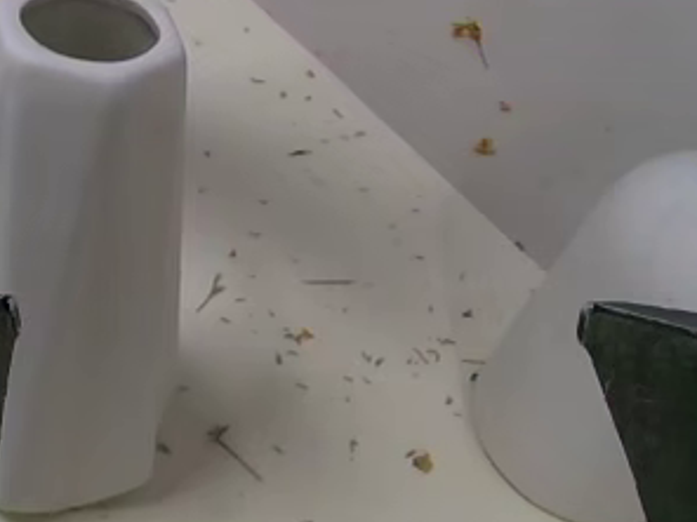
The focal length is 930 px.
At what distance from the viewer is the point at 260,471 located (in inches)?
11.79

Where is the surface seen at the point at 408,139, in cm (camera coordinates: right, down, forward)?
(2.8, -6.0, 46.2)

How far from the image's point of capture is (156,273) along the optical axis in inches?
8.77

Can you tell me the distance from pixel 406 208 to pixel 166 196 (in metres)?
0.221

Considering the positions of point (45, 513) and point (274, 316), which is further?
point (274, 316)

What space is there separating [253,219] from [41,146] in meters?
0.199

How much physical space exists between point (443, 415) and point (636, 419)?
0.809 feet

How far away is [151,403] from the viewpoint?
253 millimetres

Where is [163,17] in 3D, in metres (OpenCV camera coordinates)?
(-0.041, -0.055, 0.203)

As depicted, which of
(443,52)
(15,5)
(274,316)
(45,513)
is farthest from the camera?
(443,52)

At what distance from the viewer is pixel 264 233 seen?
1.250 ft

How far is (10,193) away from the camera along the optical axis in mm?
195

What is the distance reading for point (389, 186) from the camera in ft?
1.412

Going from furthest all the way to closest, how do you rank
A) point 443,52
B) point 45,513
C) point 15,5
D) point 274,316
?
point 443,52, point 274,316, point 45,513, point 15,5

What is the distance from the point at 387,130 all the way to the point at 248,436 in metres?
0.203

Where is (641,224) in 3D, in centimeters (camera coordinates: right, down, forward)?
(7.8, -1.0, 26.2)

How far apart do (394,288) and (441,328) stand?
2.5cm

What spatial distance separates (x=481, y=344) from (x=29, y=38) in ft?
0.779

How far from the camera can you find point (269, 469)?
30.2 cm

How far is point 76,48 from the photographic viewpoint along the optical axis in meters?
0.208

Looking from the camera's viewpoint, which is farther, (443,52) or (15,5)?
(443,52)

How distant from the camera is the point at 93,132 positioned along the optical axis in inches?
7.38
